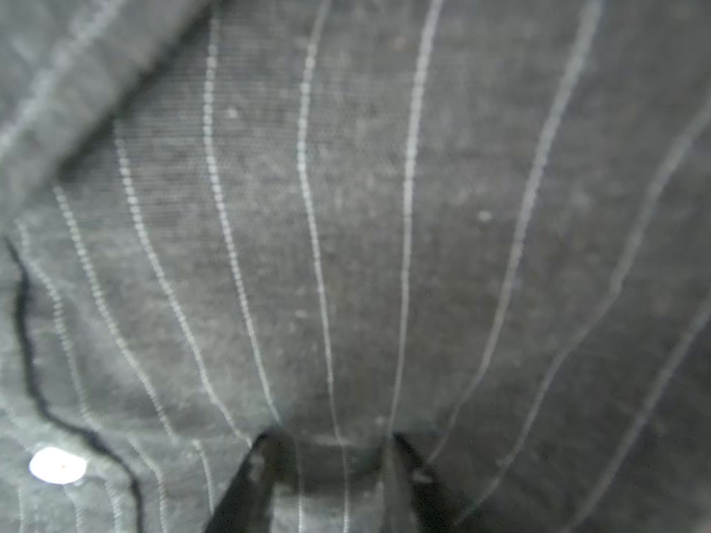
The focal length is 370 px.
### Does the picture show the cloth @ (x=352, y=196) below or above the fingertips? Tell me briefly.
The cloth @ (x=352, y=196) appears above the fingertips in the picture.

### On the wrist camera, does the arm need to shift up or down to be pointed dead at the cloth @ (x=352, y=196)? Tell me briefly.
In the picture, up.

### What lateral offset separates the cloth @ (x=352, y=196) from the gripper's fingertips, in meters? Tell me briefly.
0.006m to the right, roughly.

